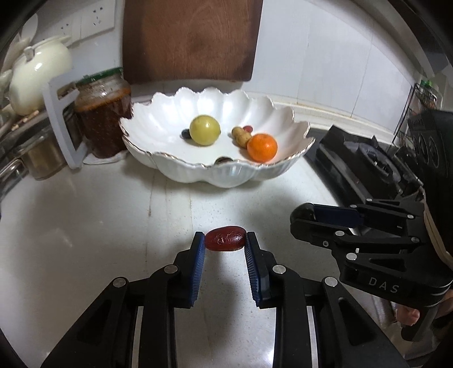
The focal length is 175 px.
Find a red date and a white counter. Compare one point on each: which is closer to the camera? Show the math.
Red date: at (224, 238), depth ≈ 11.9 cm
White counter: at (85, 226), depth ≈ 16.1 cm
Depths: 11.9 < 16.1
Closer: red date
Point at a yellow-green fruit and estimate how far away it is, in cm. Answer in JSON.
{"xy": [204, 129], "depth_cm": 24.5}
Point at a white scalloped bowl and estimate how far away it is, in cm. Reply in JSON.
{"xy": [170, 167], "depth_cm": 15.5}
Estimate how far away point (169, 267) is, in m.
0.076
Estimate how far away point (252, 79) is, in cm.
34.3
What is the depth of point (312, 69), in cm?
32.9
